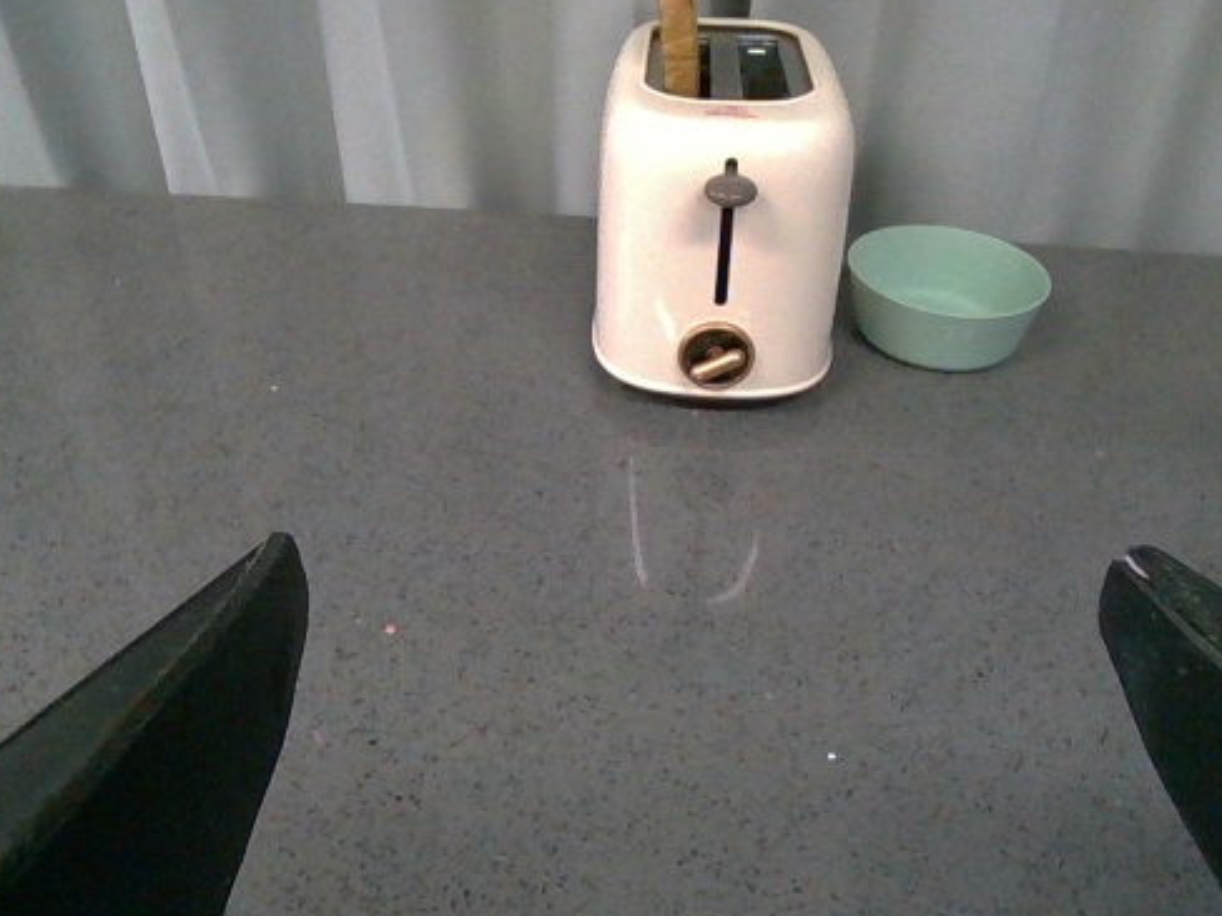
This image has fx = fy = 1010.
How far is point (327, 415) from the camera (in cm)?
55.1
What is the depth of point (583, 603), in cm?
43.1
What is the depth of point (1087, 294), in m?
0.69
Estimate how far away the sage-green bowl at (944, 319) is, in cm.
59.1
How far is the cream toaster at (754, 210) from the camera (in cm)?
50.7
